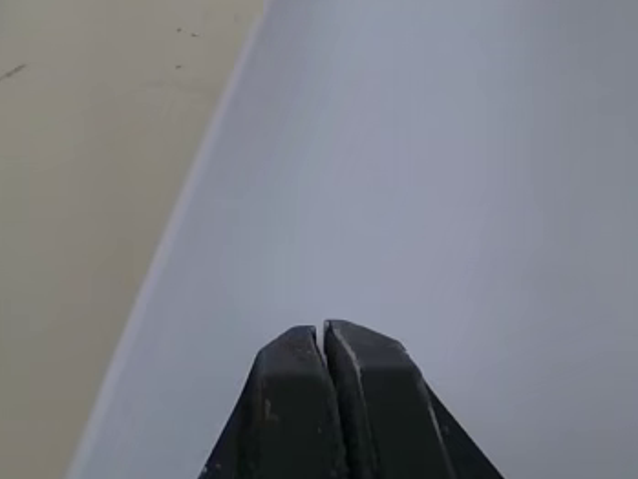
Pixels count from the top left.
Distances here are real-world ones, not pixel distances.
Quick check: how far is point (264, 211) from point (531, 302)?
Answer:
My estimate is 5.0 centimetres.
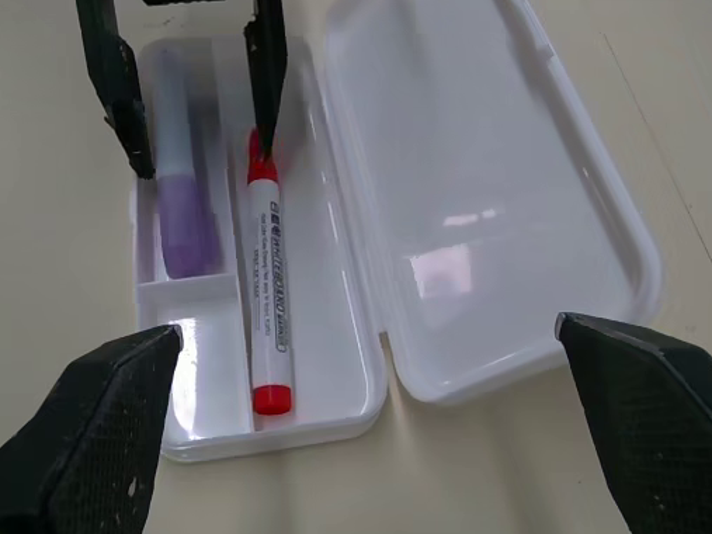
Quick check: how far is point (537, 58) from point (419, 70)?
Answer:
My estimate is 6.3 centimetres.
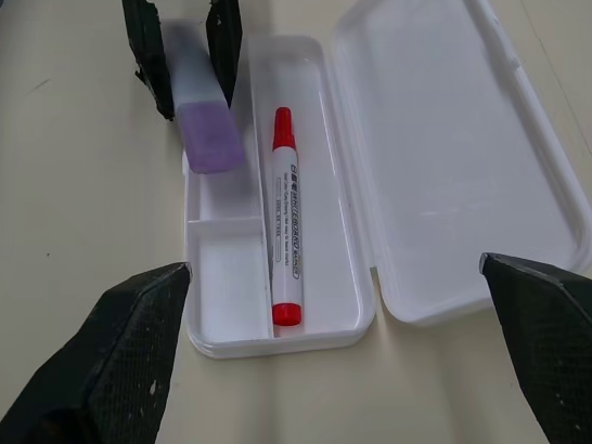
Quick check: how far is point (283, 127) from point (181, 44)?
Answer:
My estimate is 7.1 centimetres.
